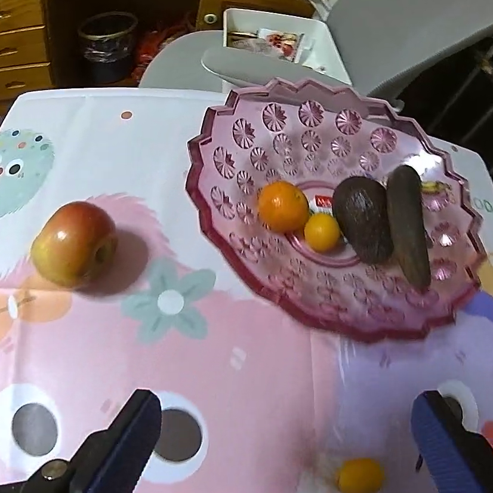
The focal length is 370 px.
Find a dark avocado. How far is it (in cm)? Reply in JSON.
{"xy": [359, 202], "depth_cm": 30.9}
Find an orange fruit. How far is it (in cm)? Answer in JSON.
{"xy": [282, 205], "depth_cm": 30.3}
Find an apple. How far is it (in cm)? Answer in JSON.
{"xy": [73, 247], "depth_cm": 22.5}
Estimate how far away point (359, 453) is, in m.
0.284
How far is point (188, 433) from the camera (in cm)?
25.6
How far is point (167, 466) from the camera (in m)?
0.243
